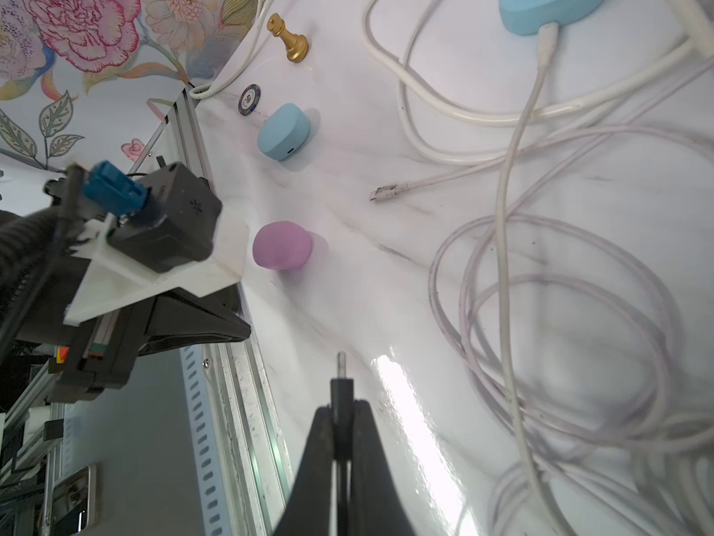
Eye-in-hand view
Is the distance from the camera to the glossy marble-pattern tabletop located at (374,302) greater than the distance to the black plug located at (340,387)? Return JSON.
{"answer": true}
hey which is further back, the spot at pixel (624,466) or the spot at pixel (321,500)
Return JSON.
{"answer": "spot at pixel (624,466)"}
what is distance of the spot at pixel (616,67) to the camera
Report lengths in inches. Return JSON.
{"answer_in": 7.2}
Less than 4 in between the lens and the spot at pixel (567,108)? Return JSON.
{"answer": false}
